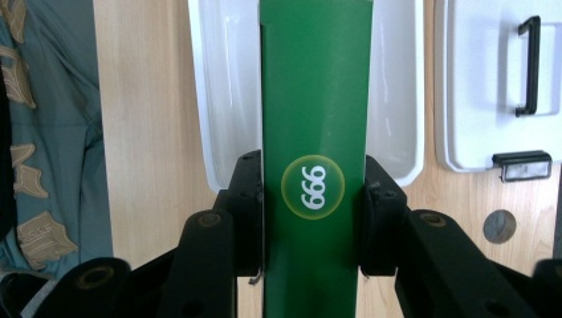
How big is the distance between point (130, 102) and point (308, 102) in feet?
1.047

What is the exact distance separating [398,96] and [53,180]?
451 millimetres

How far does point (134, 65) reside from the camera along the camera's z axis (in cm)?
32.9

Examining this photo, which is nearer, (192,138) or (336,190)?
(336,190)

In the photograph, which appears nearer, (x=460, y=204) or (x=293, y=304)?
(x=293, y=304)

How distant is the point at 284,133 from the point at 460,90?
0.344 meters

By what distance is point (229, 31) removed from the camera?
1.088 feet

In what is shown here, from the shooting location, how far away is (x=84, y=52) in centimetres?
41.0

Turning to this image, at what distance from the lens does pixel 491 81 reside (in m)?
0.339

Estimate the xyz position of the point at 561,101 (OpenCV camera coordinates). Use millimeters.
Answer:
(342, -70, 350)

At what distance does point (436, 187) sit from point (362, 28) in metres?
0.367

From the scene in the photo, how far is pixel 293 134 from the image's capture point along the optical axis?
0.077 meters

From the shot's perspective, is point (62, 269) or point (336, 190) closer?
point (336, 190)

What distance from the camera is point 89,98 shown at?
42.1 cm

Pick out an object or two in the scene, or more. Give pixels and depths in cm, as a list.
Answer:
- black handle (533, 66): 30.4 cm
- tall green cardboard box (316, 133): 7.6 cm

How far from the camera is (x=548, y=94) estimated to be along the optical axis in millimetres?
347

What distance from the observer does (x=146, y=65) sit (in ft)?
1.083

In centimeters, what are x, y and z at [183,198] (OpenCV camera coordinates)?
(-11.8, 4.8, 35.1)
